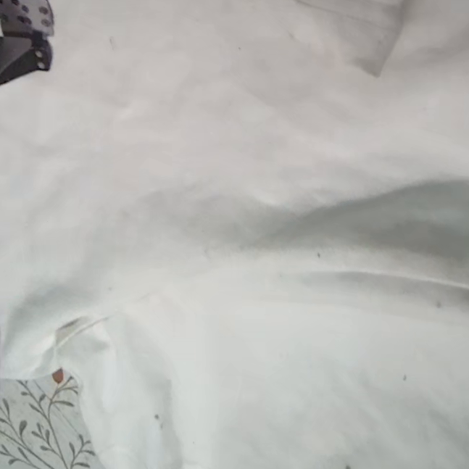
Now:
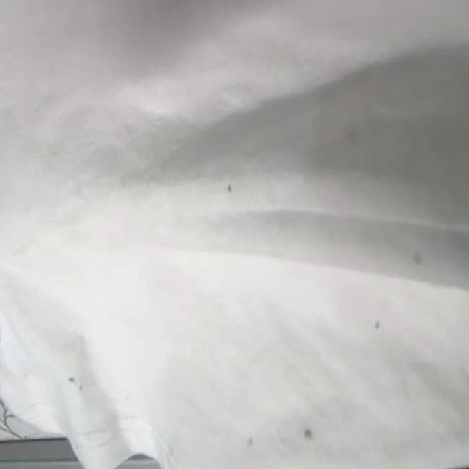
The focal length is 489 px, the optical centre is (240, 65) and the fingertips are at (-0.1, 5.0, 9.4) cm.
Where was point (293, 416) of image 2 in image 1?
[337, 454]
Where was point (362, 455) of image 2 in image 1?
out of view
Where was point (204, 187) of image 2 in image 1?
[301, 253]
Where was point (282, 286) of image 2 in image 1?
[335, 343]
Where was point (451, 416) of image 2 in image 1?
[459, 457]
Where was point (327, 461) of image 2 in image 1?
out of view
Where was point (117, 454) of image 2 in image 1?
out of view
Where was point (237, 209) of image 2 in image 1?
[322, 270]
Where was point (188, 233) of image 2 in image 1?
[284, 286]
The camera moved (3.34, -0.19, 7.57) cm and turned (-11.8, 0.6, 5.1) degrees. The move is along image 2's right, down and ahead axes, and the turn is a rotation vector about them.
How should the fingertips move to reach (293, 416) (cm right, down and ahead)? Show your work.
Same point in image 1: (337, 454)
Lens distortion: small
With the camera's turn undone = (337, 454) rotated by (11.8, -0.6, -5.1) degrees = (346, 302)
Parallax in y = 302 - 416 = -114 px
Pixels from centre = 302 - 65 = 237 px
Depth = (focal length * move down - pixels from centre * move ahead) / parallax = (489 * (-0.19) - 237 * 7.57) / (-114) = (-92.91 - 1794.09) / (-114) = -1887 / (-114) = 16.6 cm
Right of the camera ~ 1.8 cm
Down from the camera ~ 11.2 cm
From the fingertips = (right, down, depth) - fingertips = (1.8, 11.2, 16.6) - (-0.1, 5.0, 9.4) = (1.9, 6.2, 7.2) cm
Between the fingers? no
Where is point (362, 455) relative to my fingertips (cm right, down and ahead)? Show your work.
Same point in image 1: out of view, so can't triangulate
Depth by eye ~ 15.3 cm
Right of the camera ~ 3.9 cm
Down from the camera ~ 11.5 cm
From the fingertips = (right, down, depth) - fingertips = (3.9, 11.5, 15.3) - (-0.1, 5.0, 9.4) = (4.0, 6.5, 5.9) cm
Between the fingers? no
